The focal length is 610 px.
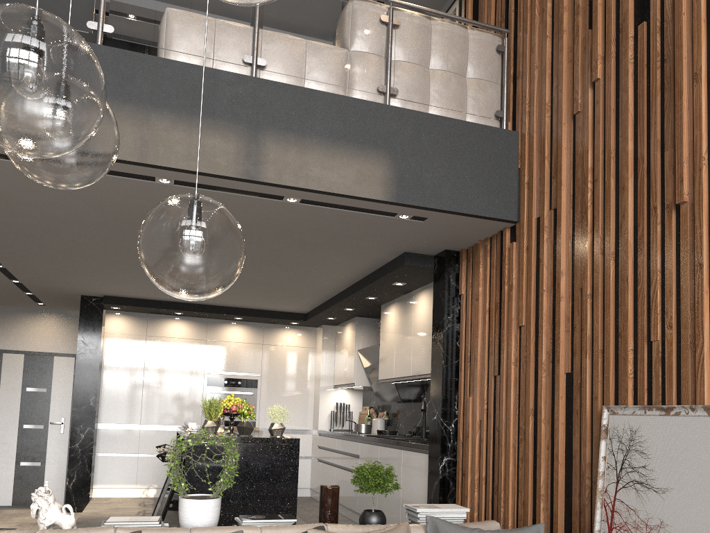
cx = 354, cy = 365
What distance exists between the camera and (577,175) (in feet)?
11.1

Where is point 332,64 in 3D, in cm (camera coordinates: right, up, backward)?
(-14, 182, -368)

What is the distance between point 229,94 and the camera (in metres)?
3.39

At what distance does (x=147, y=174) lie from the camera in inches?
133

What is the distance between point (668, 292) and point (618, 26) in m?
1.50

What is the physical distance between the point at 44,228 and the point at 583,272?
378 cm

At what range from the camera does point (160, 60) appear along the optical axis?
3.28 meters

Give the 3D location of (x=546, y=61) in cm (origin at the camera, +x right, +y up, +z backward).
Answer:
(117, 185, -370)

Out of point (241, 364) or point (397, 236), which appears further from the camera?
point (241, 364)

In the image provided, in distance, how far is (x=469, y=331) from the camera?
447 centimetres

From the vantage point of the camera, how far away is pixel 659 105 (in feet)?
9.37

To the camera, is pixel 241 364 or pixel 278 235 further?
pixel 241 364

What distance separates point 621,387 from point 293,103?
93.7 inches

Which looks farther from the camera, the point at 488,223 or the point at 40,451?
the point at 40,451

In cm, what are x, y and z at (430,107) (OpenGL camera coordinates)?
(49, 167, -392)

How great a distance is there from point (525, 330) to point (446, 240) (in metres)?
1.01

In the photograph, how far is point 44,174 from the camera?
4.16ft

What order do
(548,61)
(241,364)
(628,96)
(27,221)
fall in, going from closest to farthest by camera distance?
(628,96) < (548,61) < (27,221) < (241,364)

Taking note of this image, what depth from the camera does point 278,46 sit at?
3579mm

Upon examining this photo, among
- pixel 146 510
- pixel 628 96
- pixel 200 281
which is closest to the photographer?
pixel 200 281

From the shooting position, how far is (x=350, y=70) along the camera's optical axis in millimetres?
3714

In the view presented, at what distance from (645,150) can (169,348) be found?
6175 mm

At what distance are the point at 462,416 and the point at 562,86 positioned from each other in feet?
7.42
